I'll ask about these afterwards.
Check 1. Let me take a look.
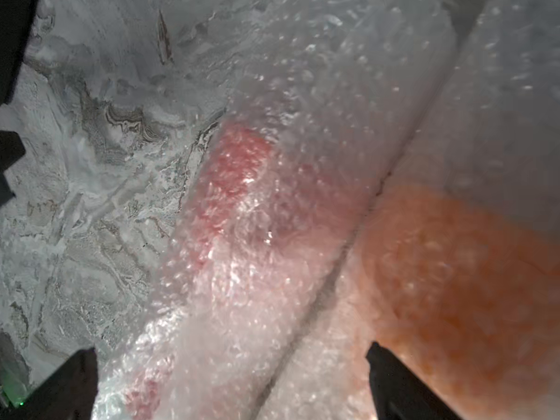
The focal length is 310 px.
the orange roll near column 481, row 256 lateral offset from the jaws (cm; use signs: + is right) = 8
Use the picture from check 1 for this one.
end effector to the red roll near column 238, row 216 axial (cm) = 7
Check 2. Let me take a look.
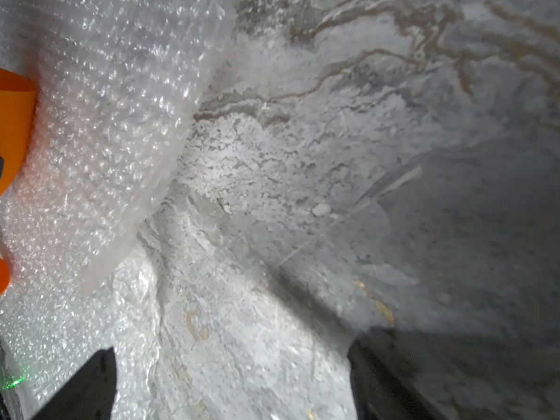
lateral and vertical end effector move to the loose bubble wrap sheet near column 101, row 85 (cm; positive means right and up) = -8, 6
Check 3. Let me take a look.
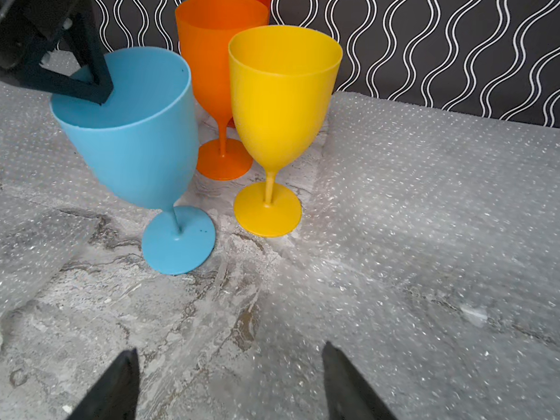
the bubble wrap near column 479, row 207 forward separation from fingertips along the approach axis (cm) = 25
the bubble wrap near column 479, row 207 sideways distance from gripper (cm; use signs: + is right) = 27
